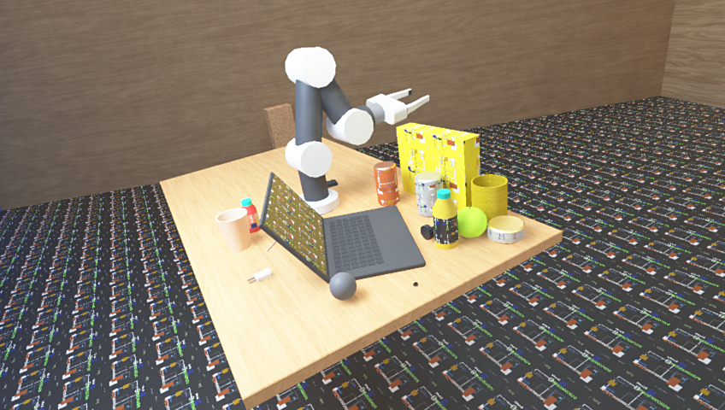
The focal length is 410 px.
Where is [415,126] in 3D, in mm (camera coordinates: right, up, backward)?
(154, 230, -1209)

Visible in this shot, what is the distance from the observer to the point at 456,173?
1.088 metres

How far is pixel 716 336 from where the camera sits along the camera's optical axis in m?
1.501

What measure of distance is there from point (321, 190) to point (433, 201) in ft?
1.128

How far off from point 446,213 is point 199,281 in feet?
2.006

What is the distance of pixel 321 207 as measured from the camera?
4.034ft

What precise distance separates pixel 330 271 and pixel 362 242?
13.5 centimetres

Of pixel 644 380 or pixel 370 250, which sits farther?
pixel 644 380

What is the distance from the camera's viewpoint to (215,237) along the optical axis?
1.203 metres

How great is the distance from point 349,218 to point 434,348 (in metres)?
0.789

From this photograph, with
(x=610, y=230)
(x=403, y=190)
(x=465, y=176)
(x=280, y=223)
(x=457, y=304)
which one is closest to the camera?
(x=280, y=223)

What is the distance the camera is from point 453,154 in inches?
42.14

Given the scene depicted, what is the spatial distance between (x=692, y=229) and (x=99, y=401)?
287.6cm

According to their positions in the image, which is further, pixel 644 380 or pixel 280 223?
pixel 644 380

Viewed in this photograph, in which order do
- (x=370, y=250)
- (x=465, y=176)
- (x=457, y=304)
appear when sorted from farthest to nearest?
(x=457, y=304) → (x=465, y=176) → (x=370, y=250)

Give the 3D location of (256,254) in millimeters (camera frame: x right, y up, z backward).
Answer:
(-278, -131, -1077)

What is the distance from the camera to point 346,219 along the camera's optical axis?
1163 millimetres

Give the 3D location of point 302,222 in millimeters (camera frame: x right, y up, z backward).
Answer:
(-149, -43, -1021)

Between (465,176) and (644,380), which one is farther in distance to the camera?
(644,380)

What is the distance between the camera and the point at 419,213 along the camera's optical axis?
1146 mm

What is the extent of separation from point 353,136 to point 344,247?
0.357 metres

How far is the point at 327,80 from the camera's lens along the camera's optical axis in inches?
44.63

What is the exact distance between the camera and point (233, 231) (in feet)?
3.516
